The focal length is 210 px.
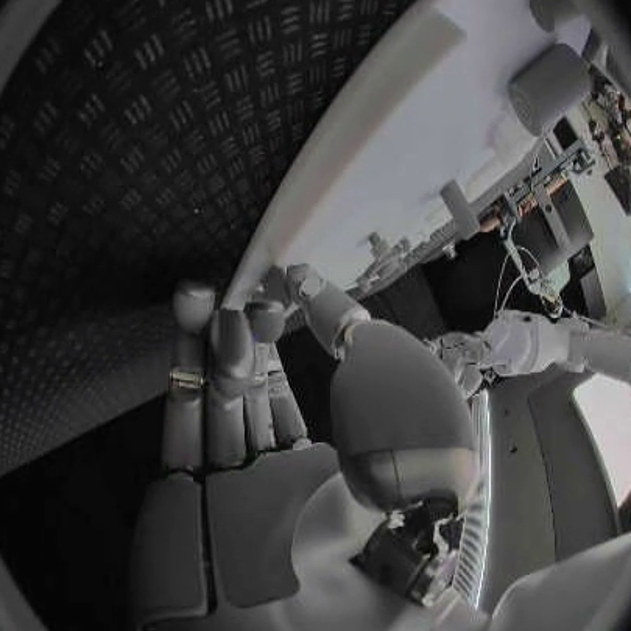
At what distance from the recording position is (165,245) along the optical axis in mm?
72

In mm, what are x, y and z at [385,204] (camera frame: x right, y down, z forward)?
(40, -51, 111)

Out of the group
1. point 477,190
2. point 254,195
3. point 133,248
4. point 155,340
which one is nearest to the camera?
point 133,248

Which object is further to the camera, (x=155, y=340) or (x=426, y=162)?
(x=155, y=340)

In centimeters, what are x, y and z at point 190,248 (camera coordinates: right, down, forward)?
(-5.7, -2.5, 8.4)

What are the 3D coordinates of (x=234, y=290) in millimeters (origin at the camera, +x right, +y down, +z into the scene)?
(-52, -13, 129)

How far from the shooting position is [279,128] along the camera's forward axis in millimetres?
62

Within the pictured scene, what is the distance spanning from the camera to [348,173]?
70 mm

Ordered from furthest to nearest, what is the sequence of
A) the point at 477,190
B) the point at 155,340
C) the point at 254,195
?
the point at 477,190
the point at 155,340
the point at 254,195

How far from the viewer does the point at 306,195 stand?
0.080 m

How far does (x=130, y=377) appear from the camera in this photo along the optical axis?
134 millimetres

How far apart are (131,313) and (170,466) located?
6.7 centimetres

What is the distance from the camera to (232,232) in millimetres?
94

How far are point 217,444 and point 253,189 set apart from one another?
8.7 centimetres

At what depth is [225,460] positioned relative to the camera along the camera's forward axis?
0.074 m

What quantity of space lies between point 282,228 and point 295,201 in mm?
12

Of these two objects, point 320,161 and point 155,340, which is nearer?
point 320,161

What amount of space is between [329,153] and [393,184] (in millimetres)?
43

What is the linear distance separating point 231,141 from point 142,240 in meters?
0.045

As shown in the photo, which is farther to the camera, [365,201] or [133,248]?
[365,201]

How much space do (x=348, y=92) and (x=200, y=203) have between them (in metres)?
0.062

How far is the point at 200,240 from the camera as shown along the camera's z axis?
0.084 meters

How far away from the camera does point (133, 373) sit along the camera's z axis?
0.436 feet
